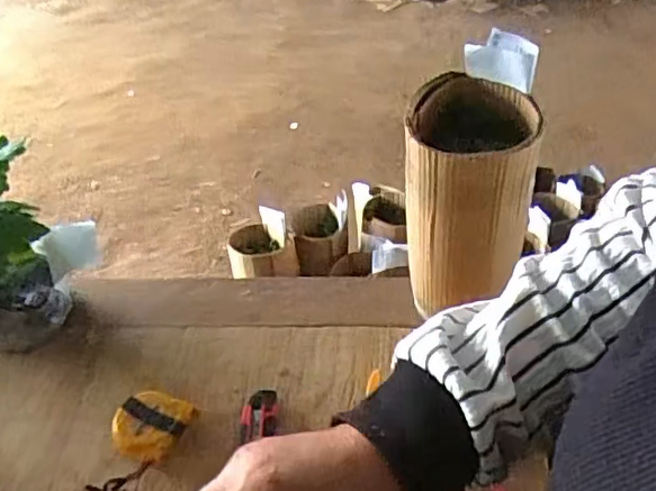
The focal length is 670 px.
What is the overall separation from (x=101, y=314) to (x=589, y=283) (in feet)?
2.356

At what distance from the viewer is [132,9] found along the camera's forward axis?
2669 mm

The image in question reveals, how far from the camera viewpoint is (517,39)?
60.2 centimetres

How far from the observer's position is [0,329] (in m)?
0.894

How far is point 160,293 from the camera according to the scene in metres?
0.933

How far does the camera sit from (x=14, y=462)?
78.7 centimetres

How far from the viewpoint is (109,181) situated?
202.7 centimetres

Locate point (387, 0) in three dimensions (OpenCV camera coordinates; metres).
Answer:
(0.245, -0.998, 2.708)

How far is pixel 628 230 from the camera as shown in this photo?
0.357 metres

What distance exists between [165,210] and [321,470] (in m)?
1.763

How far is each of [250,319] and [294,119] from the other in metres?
1.440

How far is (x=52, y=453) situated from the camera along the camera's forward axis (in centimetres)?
79.2

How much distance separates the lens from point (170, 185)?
6.714 feet

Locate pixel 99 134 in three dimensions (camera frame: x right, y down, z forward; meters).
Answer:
(-0.696, -0.342, 2.114)

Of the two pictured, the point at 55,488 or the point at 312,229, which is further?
the point at 312,229

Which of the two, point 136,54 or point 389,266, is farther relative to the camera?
point 136,54

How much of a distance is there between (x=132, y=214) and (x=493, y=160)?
155.0cm

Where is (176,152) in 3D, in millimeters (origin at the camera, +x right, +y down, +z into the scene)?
(-473, -294, 2148)

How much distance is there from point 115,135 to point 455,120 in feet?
5.491

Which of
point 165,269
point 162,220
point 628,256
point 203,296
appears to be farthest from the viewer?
point 162,220

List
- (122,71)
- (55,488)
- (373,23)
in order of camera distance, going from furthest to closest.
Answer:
1. (373,23)
2. (122,71)
3. (55,488)

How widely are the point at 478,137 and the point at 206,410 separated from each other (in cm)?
45.4

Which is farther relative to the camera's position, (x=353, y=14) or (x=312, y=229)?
(x=353, y=14)
